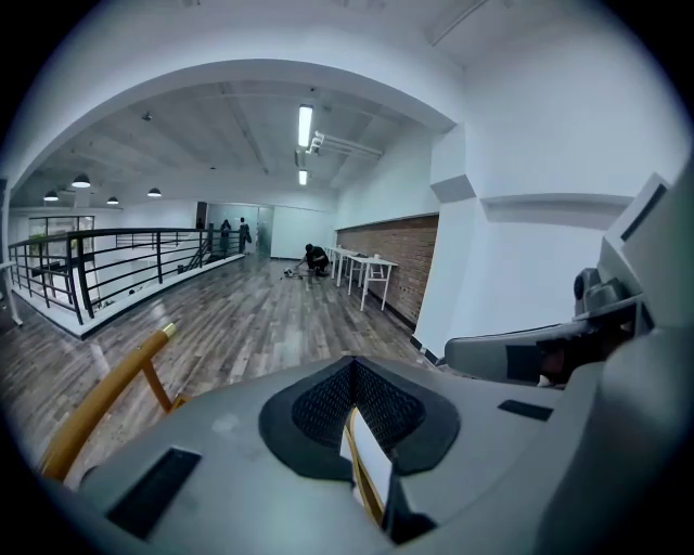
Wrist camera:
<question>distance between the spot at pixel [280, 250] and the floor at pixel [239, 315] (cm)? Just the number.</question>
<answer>404</answer>
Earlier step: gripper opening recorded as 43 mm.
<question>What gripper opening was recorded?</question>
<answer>The recorded gripper opening was 43 mm.</answer>
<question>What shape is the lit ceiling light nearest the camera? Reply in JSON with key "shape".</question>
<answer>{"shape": "rectangular"}</answer>
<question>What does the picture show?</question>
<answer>A fisheye view past a grey gripper shows a large white-walled room with a wood-look floor, a black railing, white tables along a brick wall section and a few people in the background.</answer>
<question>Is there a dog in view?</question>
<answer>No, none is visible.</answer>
